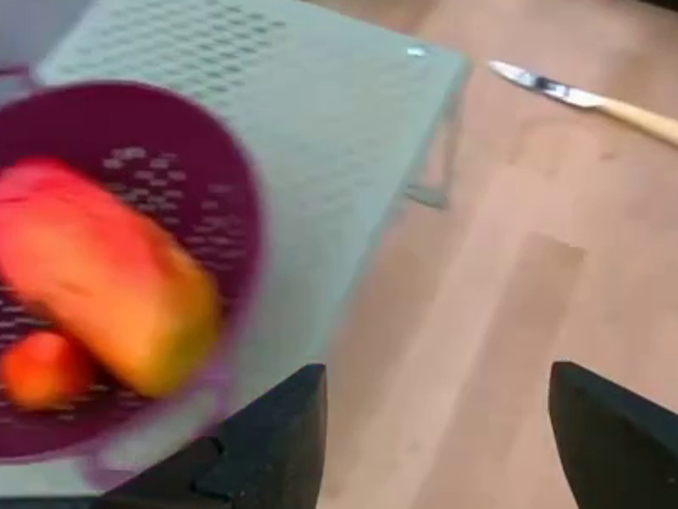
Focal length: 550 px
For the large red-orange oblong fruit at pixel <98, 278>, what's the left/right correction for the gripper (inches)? 4.4 to the left
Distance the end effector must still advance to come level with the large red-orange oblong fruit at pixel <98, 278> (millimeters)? 86
